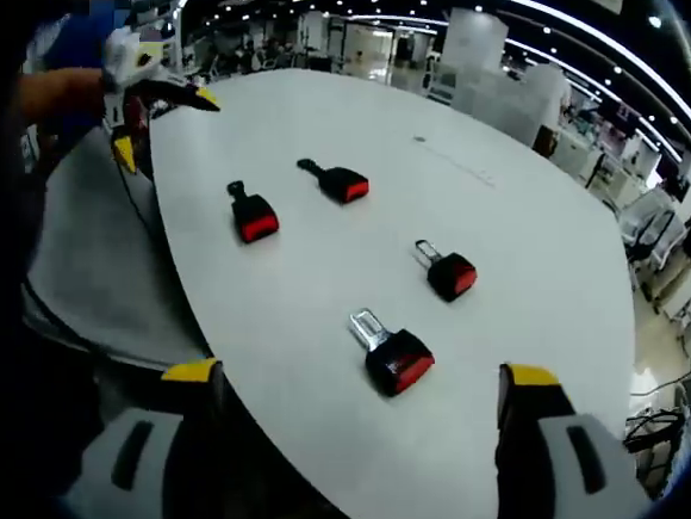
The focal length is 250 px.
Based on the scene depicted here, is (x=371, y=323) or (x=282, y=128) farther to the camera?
(x=282, y=128)

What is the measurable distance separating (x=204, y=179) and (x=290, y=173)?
151 millimetres

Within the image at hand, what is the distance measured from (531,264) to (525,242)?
4.4 centimetres

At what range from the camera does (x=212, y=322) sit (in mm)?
219

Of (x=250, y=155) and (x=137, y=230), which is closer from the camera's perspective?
(x=137, y=230)

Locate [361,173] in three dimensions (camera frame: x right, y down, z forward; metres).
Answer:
(0.026, -0.137, 0.386)

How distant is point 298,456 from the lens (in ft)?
0.504

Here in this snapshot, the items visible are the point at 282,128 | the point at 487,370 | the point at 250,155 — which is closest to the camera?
the point at 487,370

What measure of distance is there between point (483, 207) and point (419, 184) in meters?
0.113

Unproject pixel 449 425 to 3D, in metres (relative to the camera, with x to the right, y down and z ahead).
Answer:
(0.091, 0.147, 0.173)

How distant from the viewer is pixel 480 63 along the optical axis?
785 mm

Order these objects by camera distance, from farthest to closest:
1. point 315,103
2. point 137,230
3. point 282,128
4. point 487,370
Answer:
point 315,103 > point 282,128 > point 137,230 > point 487,370

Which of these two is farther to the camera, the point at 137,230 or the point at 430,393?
the point at 137,230

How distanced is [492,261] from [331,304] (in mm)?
216

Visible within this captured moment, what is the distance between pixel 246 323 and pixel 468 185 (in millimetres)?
408

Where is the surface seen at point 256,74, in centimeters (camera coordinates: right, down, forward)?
(-46.0, -94.6, 98.0)

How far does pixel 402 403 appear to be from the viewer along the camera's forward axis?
18.7 cm

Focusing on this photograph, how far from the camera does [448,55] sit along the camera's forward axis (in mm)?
869

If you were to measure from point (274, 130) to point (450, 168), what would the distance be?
375mm

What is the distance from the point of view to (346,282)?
260mm

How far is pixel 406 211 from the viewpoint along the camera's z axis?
336 mm

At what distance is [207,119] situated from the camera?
55.2cm

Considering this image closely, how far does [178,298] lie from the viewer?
0.774 ft
